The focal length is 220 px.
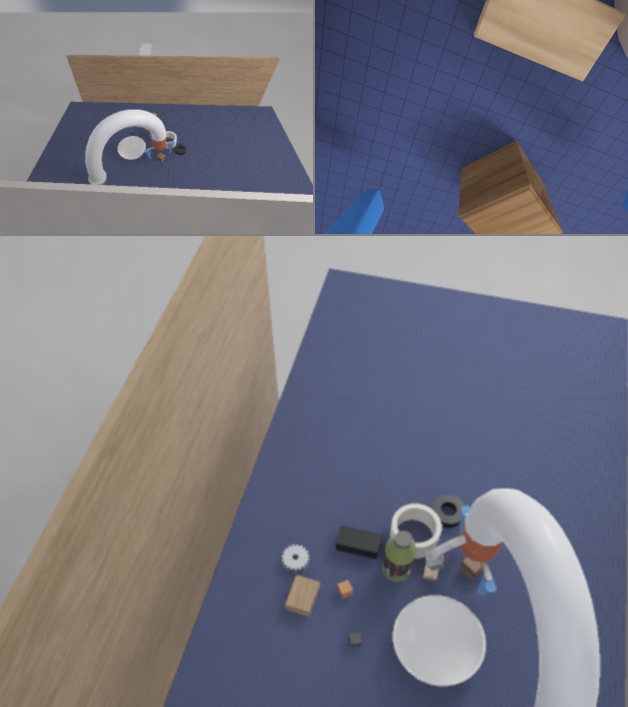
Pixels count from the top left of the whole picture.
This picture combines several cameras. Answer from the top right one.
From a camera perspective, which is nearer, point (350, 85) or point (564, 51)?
point (564, 51)

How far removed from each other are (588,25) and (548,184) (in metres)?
0.08

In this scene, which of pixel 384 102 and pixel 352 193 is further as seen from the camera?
pixel 352 193

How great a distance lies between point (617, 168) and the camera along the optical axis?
0.12 meters

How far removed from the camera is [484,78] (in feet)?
0.32

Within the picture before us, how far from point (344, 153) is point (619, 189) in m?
0.15

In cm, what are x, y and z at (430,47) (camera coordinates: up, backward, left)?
(2.8, -9.0, 1.7)

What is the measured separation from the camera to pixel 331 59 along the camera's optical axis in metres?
0.09

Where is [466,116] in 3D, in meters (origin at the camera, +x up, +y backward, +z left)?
(0.000, -0.104, 0.002)

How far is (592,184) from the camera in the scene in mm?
123

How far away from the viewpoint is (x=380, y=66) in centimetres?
9.4

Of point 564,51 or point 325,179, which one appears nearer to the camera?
point 564,51

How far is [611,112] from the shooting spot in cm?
10.3

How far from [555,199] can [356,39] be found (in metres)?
0.13

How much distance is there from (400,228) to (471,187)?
0.07 m

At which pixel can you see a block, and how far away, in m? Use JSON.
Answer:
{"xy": [505, 195], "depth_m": 0.085}

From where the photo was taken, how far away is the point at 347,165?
118 mm

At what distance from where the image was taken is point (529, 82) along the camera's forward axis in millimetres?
97
